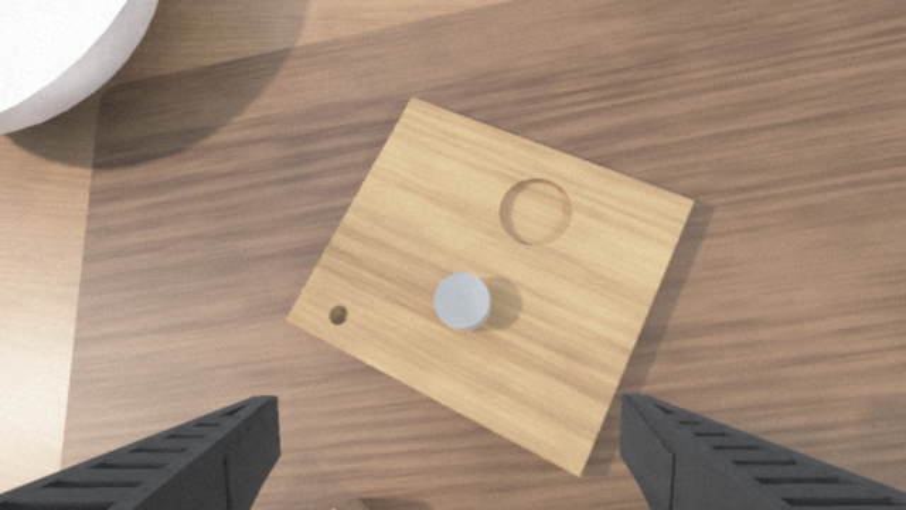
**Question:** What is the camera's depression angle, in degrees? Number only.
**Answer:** 71

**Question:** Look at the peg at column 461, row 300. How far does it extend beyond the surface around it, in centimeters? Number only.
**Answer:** 1.0

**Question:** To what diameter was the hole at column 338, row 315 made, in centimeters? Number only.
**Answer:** 0.8

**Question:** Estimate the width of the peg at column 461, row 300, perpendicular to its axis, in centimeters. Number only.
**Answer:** 2.1

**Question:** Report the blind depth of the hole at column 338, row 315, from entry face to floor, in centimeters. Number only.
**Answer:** 0.5

